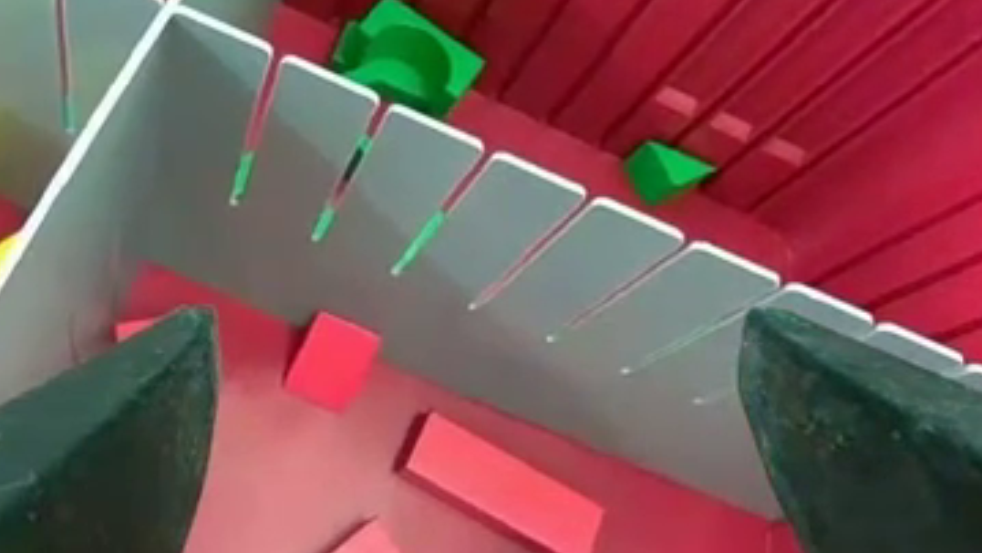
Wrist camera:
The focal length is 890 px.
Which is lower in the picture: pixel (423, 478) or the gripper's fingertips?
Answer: pixel (423, 478)
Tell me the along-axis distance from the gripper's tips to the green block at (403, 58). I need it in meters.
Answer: 0.353 m
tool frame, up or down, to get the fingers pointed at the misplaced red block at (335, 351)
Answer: down
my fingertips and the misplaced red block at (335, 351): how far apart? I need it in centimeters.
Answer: 28.3 cm
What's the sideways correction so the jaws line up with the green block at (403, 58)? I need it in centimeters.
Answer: left: 1.1 cm
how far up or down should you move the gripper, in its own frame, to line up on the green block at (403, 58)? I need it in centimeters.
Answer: down: 3.6 cm
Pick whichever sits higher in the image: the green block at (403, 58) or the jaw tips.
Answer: the green block at (403, 58)
